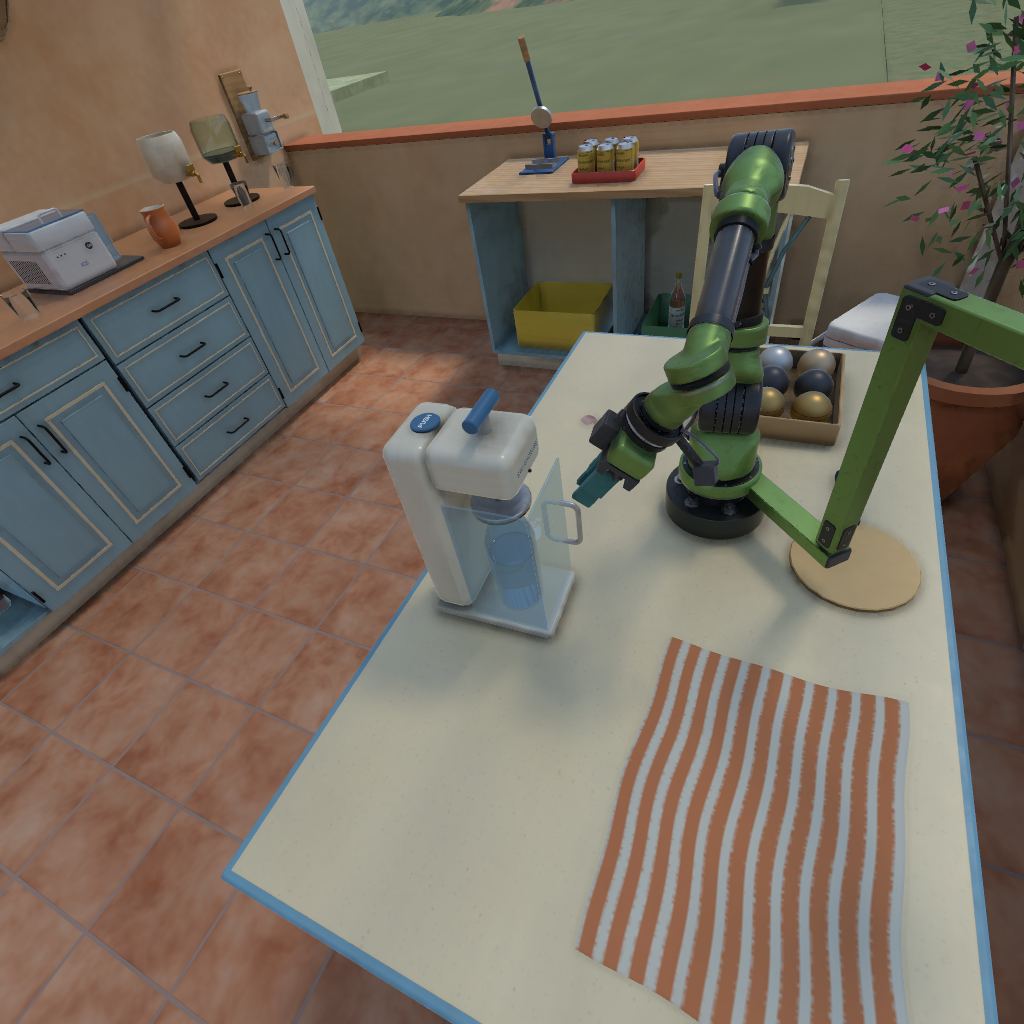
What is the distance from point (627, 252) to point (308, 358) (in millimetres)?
1648

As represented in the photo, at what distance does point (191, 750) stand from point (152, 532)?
109.5 centimetres

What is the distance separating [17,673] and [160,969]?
1.25 metres

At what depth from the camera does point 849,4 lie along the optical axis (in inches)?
877.05

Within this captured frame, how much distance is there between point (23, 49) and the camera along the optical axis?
6.764 feet

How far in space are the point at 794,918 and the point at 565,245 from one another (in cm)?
290.2

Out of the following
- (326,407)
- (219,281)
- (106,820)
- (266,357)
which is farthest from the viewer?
(326,407)

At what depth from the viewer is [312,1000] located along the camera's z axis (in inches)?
46.63

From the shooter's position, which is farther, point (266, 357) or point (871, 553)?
point (266, 357)

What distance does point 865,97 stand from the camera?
2.04 meters

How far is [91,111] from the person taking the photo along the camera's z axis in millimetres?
2288

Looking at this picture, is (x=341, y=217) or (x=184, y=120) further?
(x=341, y=217)

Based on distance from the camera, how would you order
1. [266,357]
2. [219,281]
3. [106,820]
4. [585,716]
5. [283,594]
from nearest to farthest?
1. [585,716]
2. [106,820]
3. [283,594]
4. [219,281]
5. [266,357]

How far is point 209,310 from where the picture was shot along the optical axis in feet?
7.62

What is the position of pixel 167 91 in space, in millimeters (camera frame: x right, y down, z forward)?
(-1575, -1923, 2535)

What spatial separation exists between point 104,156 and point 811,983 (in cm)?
336.1

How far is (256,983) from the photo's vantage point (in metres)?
1.22

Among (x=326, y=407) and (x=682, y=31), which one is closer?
(x=326, y=407)

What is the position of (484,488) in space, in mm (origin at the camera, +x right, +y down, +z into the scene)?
(-33, -28, 672)

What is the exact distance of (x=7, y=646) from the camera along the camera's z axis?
190.6 centimetres

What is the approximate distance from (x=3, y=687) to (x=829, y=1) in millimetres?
35137

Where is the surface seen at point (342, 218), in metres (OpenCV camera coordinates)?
(-1.012, -1.752, 3.308)

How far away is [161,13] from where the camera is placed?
2.45 meters
